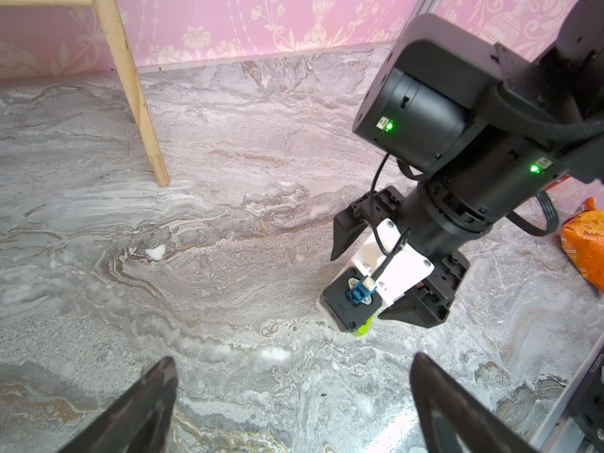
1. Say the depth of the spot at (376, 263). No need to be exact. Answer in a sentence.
The depth of the spot at (376, 263) is 21cm.
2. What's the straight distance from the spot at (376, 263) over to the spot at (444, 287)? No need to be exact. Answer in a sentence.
The distance separating the spot at (376, 263) and the spot at (444, 287) is roughly 6cm.
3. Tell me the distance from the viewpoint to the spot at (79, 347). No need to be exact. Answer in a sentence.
Looking through the camera, the spot at (79, 347) is about 24cm away.
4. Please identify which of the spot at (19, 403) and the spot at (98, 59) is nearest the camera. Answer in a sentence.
Of the spot at (19, 403) and the spot at (98, 59), the camera is closer to the spot at (19, 403).
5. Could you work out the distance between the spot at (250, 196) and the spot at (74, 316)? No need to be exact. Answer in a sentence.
distance from the spot at (250, 196) to the spot at (74, 316) is roughly 23cm
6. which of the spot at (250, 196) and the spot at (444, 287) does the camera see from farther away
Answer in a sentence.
As for the spot at (250, 196) and the spot at (444, 287), the farther away is the spot at (250, 196).
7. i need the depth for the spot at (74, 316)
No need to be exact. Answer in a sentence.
The spot at (74, 316) is at a depth of 25cm.
